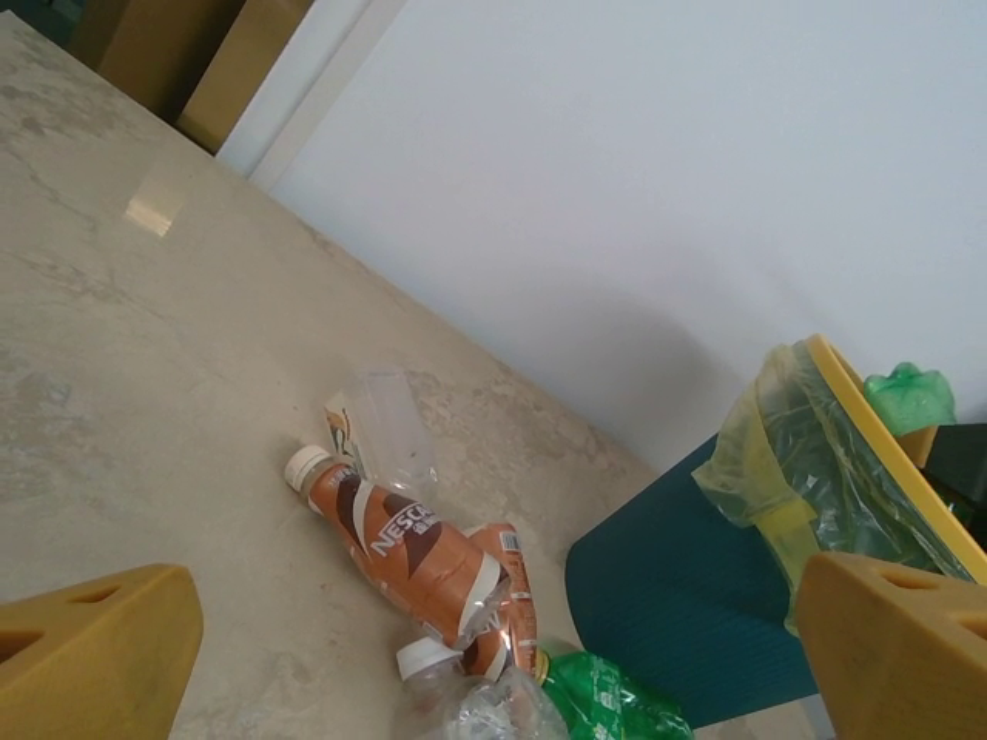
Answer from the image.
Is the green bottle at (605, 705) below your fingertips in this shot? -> Yes.
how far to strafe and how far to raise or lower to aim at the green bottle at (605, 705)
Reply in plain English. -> The alignment correction needed for the green bottle at (605, 705) in the gripper's frame is 86 mm right and 352 mm down.
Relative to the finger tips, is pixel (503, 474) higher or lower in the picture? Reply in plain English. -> Pixel (503, 474) is higher in the picture.
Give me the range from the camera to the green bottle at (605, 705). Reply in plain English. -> The green bottle at (605, 705) appears at a camera distance of 446 mm.
